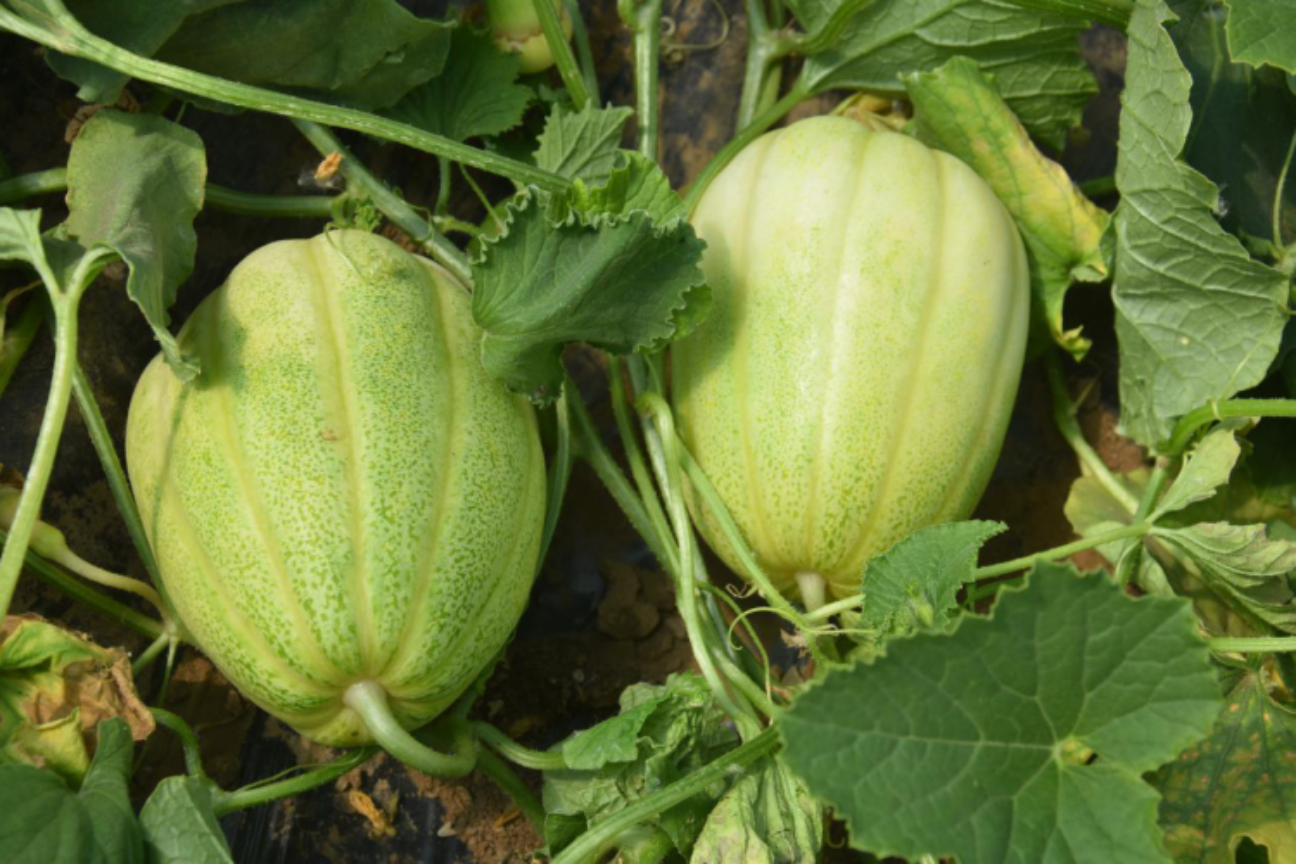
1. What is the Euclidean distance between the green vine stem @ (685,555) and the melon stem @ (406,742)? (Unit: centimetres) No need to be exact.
12 cm.
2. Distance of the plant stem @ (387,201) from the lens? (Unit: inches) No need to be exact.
30 in.
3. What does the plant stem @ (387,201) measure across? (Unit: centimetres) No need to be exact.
1 cm.
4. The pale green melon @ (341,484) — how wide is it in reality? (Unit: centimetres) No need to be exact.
14 cm.
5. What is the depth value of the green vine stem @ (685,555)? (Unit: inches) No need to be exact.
28 in.
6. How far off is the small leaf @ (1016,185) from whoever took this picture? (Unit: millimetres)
780 mm.
